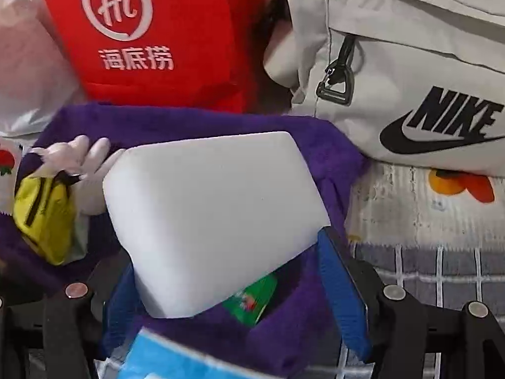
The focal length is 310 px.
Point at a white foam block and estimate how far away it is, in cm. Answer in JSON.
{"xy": [205, 216], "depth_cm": 9.9}
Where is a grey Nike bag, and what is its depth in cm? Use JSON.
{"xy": [433, 70], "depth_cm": 20.7}
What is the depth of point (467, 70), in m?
0.20
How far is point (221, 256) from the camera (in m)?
0.10
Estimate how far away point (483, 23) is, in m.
0.18
